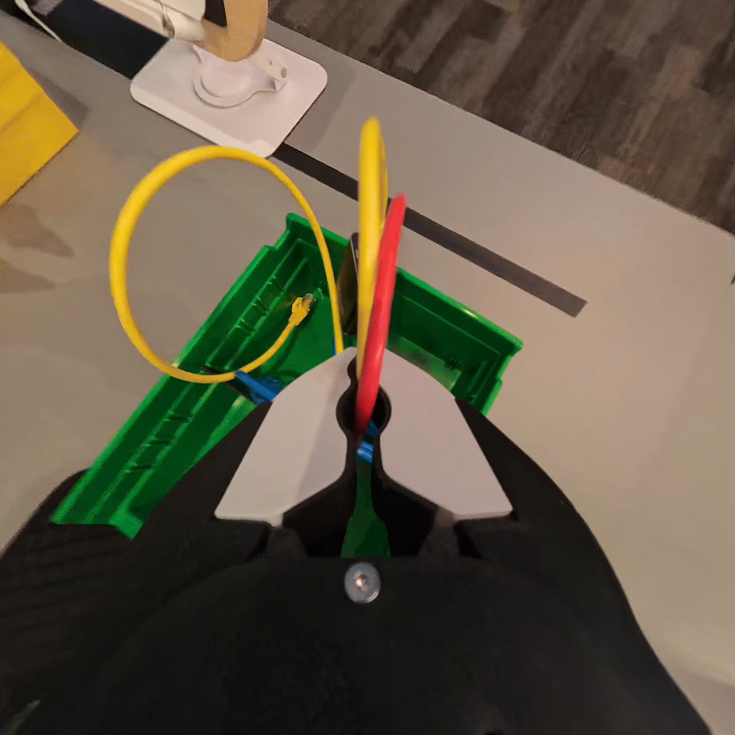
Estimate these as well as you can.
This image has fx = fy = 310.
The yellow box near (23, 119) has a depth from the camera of 347mm.
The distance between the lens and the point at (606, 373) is 320mm.
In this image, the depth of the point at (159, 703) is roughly 39mm.
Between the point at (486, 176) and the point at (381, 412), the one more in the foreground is the point at (381, 412).
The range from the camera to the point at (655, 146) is 1187mm.
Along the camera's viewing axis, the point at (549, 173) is 368mm out.
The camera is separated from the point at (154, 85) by 404mm.
